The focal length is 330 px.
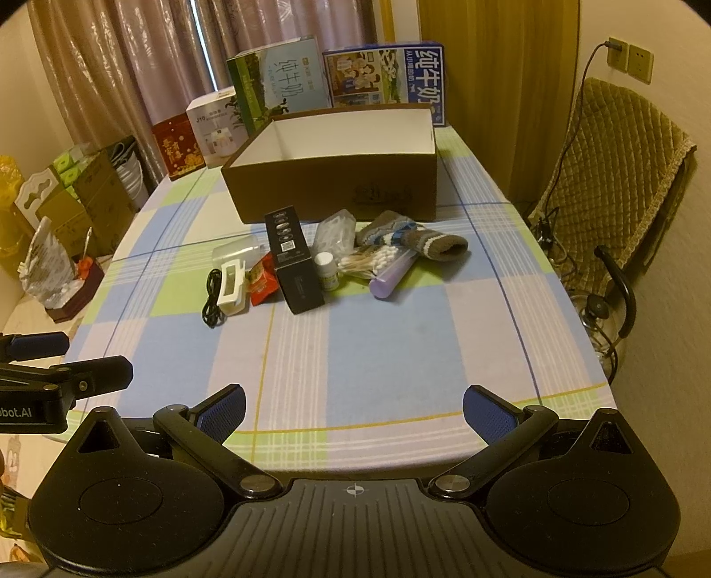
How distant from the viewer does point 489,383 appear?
1.048 feet

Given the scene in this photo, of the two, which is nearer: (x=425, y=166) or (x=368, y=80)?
(x=425, y=166)

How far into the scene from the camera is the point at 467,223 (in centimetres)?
48.8

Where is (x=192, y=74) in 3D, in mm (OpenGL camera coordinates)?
(-790, 1132, -1171)

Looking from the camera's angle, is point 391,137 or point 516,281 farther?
point 391,137

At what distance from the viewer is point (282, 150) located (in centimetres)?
67.8

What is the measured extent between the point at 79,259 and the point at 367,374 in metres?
1.349

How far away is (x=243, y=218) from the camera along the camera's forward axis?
1.807ft

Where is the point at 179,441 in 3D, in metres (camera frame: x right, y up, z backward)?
(-0.044, -0.033, -0.069)

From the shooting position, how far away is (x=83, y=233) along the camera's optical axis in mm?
980

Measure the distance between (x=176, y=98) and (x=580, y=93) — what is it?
1.723 meters

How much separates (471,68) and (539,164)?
426mm

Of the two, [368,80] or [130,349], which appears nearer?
[130,349]

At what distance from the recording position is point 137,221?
2.121 feet

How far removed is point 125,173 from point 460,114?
1.499 meters

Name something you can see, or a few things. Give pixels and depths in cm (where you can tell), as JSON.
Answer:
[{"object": "small white bottle", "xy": [327, 271], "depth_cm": 40.7}, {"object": "black carton", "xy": [293, 262], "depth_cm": 35.8}, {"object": "black cable", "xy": [212, 307]}, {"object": "padded chair", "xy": [609, 178], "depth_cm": 62.3}, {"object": "open brown box", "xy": [338, 187], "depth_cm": 47.4}, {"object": "red snack packet", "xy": [262, 282], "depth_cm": 42.3}]

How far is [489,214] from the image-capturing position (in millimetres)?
497

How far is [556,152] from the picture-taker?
2.909ft
